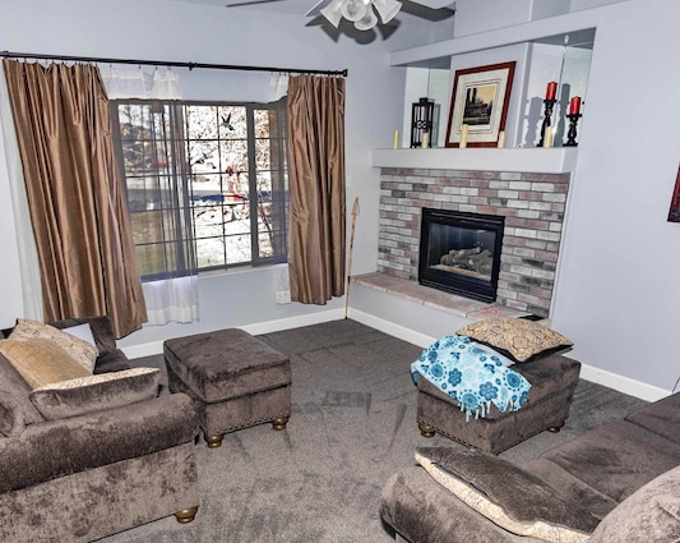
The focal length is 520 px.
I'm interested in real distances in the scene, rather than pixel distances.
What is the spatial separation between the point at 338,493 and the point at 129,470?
39.5 inches

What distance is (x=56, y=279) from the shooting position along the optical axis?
3.60m

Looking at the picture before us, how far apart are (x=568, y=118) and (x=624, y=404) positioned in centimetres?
195

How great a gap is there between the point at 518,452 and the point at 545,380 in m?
0.44

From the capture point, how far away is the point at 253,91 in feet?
13.8

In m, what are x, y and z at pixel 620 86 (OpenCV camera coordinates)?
(1.79, -1.18, 3.34)

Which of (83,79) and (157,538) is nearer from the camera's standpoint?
(157,538)

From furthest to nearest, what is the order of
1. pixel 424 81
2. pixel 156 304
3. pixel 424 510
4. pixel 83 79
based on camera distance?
pixel 424 81
pixel 156 304
pixel 83 79
pixel 424 510

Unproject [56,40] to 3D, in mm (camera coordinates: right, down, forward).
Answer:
(-1899, -1548, 3414)

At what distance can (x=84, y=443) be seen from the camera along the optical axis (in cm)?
196

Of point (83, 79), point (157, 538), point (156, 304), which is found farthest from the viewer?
point (156, 304)

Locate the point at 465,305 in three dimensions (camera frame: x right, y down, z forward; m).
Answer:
(1.00, 0.27, 4.16)

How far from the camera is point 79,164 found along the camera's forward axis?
11.6 feet

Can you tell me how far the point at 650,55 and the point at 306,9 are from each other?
2.45 m

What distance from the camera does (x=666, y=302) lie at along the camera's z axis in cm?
331

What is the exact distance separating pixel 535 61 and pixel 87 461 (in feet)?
12.4

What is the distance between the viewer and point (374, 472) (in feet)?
8.94

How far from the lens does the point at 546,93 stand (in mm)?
3684

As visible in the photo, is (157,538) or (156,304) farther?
(156,304)

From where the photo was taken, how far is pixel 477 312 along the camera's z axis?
4008mm

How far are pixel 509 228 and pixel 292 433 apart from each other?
226 centimetres

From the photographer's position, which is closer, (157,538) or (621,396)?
(157,538)

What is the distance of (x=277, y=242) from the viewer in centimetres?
465
